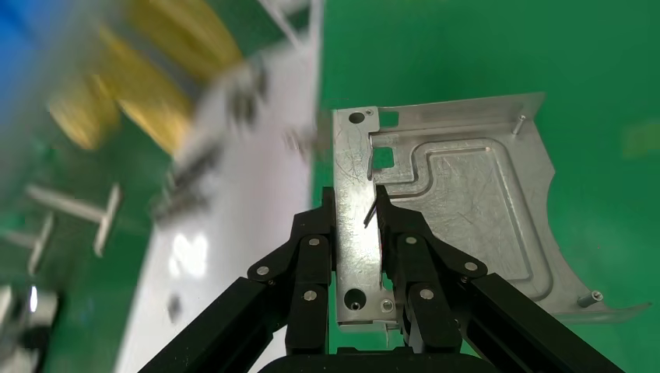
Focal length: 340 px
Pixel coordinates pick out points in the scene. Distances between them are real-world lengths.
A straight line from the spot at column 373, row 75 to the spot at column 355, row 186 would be 12.4 inches long.
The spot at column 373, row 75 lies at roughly 17.1 inches from the camera.
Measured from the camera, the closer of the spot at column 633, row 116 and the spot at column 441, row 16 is the spot at column 633, row 116.
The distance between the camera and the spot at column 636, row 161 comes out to 9.9 inches.
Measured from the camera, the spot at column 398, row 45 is 17.3 inches away.
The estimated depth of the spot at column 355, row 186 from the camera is 6.3 inches.
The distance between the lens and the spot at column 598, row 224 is 9.7 inches.
